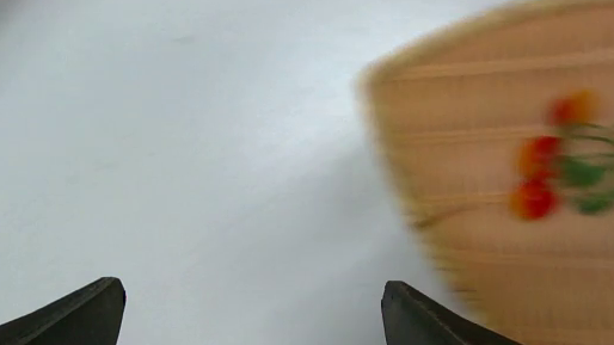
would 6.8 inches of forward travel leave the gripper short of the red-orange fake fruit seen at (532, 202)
No
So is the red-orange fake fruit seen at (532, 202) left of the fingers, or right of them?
right
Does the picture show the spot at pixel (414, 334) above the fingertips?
No
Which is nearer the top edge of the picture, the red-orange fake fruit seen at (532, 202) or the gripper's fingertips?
The red-orange fake fruit seen at (532, 202)
